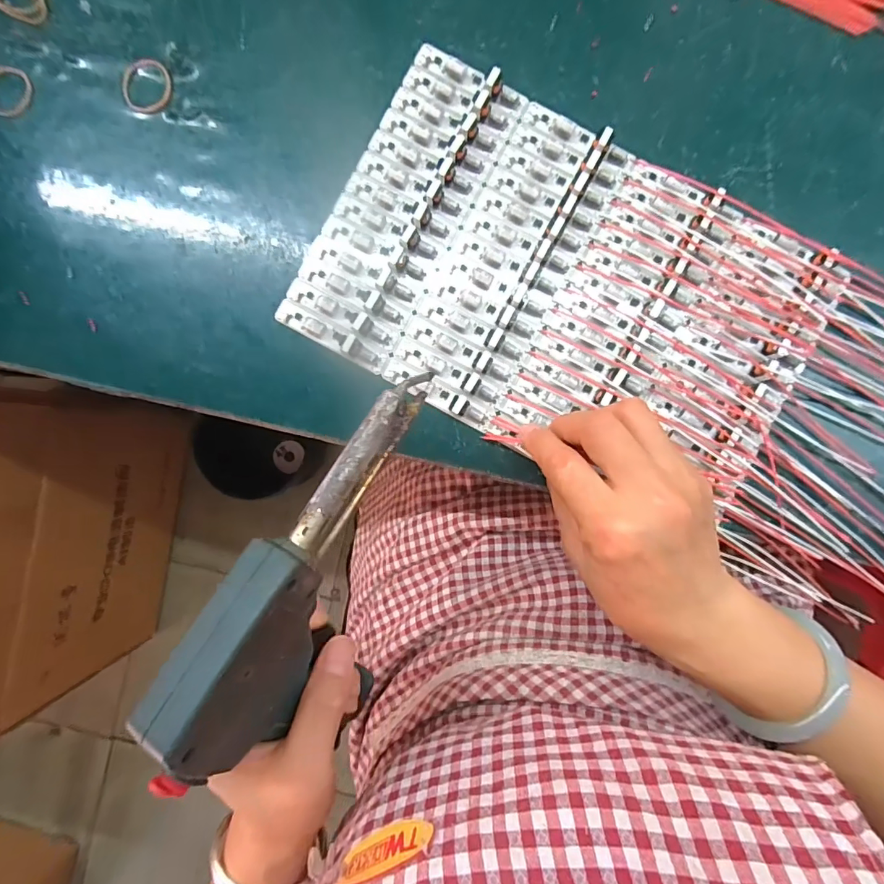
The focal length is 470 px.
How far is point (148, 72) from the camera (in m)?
0.28
